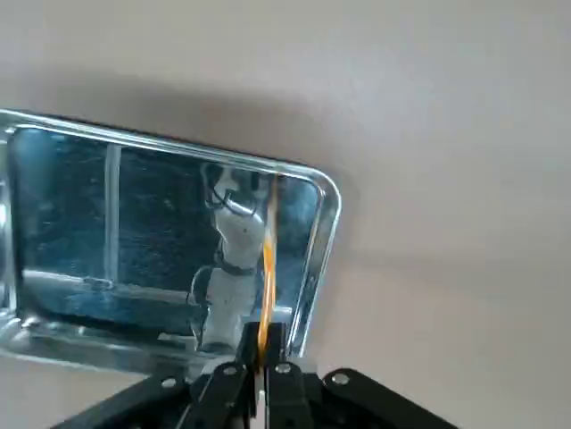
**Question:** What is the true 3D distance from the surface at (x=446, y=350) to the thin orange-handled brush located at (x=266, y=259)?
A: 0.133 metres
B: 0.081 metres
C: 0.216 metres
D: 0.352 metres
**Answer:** C

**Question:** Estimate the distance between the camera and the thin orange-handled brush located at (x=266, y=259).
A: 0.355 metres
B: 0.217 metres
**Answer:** B

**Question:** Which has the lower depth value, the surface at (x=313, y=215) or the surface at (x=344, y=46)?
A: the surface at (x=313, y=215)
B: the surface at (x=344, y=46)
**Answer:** B

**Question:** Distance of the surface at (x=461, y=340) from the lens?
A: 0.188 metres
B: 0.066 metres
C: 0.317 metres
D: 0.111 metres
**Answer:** C

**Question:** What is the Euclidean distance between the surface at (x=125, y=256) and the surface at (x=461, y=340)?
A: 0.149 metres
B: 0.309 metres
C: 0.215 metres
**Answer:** B

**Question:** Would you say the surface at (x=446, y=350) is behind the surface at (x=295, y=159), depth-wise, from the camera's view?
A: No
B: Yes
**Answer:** B

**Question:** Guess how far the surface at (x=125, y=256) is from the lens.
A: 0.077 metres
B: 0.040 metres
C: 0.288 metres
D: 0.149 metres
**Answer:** C

